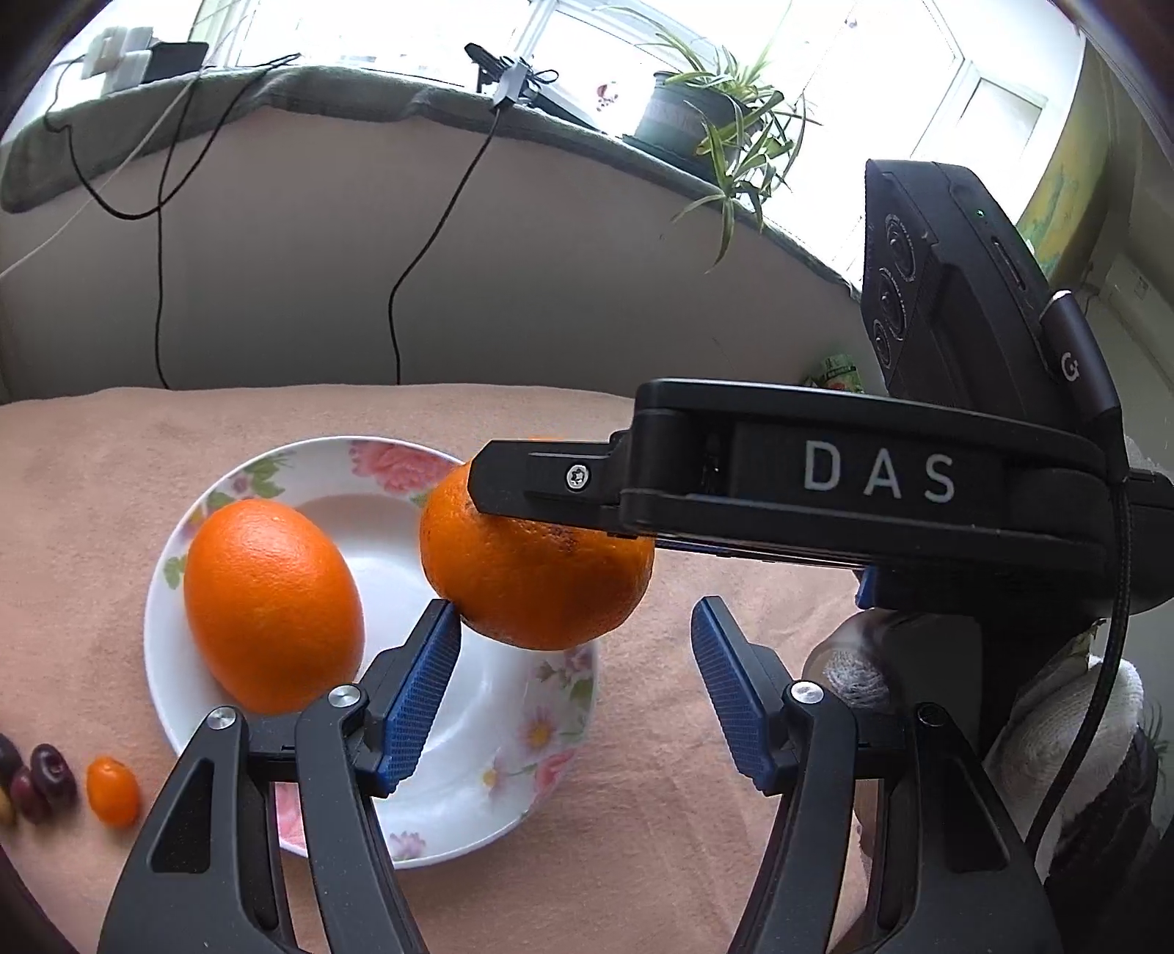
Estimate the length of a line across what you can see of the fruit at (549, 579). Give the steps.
Real size ≈ 6.4 cm
Edges: (419, 526), (630, 613)
Size in pixels = √((630 − 419)² + (613 − 526)²) = 228 px
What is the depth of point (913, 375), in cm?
10.1
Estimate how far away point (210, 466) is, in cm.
17.9
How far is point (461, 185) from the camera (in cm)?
27.1
